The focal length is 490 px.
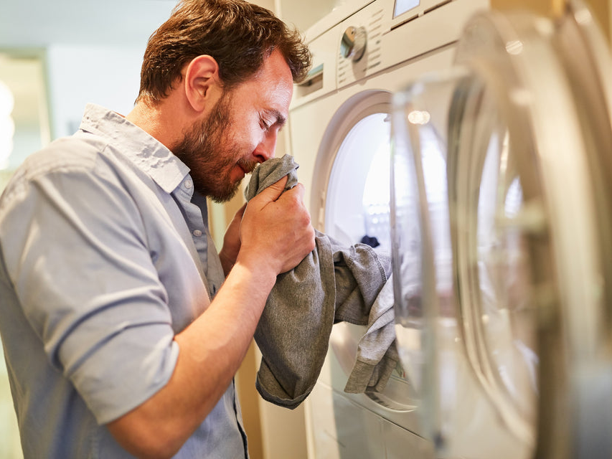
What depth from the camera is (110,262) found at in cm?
53

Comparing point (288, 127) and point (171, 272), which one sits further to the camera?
point (288, 127)

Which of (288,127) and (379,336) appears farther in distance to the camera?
(288,127)

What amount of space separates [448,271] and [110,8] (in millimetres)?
2925

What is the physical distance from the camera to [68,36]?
300 cm

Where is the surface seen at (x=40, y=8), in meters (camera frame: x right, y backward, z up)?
(-1.44, -2.62, 1.20)

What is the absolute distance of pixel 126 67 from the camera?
3.31 meters

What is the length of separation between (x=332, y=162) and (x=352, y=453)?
68cm

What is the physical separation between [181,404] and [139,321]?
4.1 inches

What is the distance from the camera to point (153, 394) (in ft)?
1.70

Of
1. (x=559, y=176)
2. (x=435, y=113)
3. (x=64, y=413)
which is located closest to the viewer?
(x=559, y=176)

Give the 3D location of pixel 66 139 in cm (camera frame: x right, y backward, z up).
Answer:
(-31, -63, 12)

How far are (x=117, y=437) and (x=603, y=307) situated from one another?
475mm

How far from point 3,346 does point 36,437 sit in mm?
135

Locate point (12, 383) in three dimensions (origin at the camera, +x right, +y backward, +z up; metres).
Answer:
(-0.44, -0.72, -0.23)

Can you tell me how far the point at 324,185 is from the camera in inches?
45.8

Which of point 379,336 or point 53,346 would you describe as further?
point 379,336

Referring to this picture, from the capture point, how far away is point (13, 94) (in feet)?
14.9

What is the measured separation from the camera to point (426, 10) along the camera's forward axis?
31.0 inches

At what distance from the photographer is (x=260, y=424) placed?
1.93 m

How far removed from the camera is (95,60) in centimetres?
320

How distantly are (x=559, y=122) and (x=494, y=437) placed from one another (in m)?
0.32

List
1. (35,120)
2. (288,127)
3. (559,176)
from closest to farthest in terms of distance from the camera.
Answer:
(559,176) → (288,127) → (35,120)
